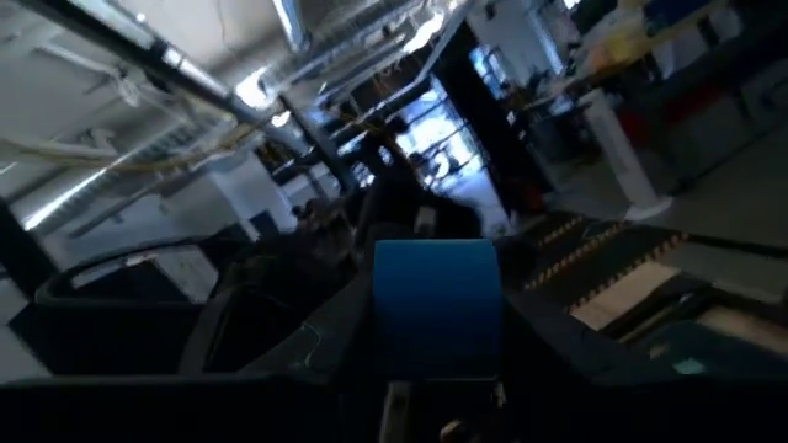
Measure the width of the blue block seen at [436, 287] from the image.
roughly 2.9 cm
